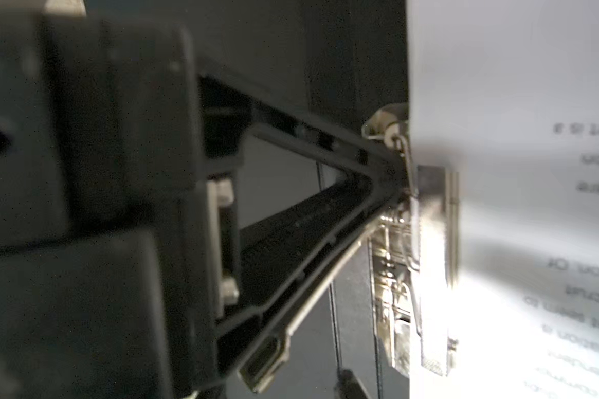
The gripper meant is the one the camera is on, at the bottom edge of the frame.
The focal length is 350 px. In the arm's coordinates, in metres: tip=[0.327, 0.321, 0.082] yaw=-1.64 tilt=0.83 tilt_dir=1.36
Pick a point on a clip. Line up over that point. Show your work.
Clip: at (399, 266)
Spot straight below the gripper: (395, 294)
Offset right in the picture ≈ 0.000 m
Offset up in the picture ≈ 0.013 m
Picture right, in the arm's axes = (cos(yaw), sin(yaw)) = (cos(-1.64), sin(-1.64)) = (-0.069, -0.998)
Picture up, in the arm's axes = (-sin(yaw), cos(yaw)) = (0.998, -0.069)
Move = offset right × picture right + offset up × picture up = 0.000 × (-0.069, -0.998) + 0.013 × (0.998, -0.069) = (0.013, -0.001) m
Target = tip + move = (0.327, 0.321) + (0.013, -0.001) = (0.340, 0.320) m
Distance to move = √(0.013² + (-0.001)²) = 0.013 m
Already lined up (within 0.02 m)? 0.013 < 0.02, so yes
